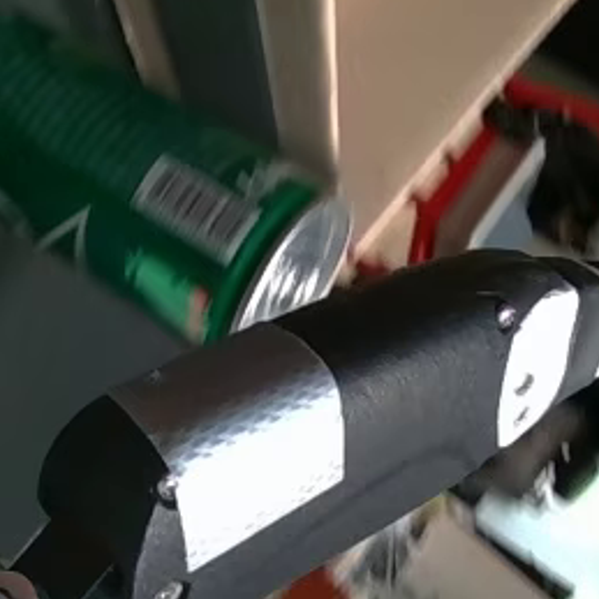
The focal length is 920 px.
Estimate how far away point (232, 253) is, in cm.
21.1
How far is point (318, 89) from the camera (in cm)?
26.2
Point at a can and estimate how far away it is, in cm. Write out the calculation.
Position in the image: (186, 216)
Edges: (44, 249), (137, 84)
Span in pixels = √((137 − 44)² + (249 − 84)²) = 189 px
Physical span ≈ 4.8 cm
Depth = focal length × physical span / span in pixels = 920 × 4.8 / 189 = 23.4 cm
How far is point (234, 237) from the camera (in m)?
0.211
